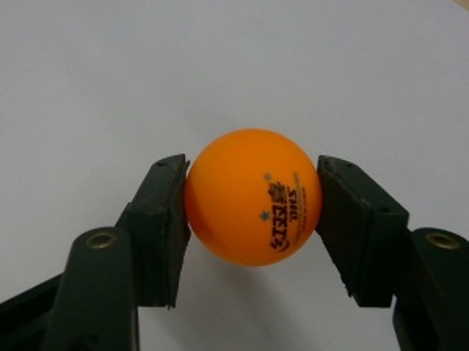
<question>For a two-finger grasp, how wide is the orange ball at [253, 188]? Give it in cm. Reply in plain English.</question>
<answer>3.5 cm or so.</answer>
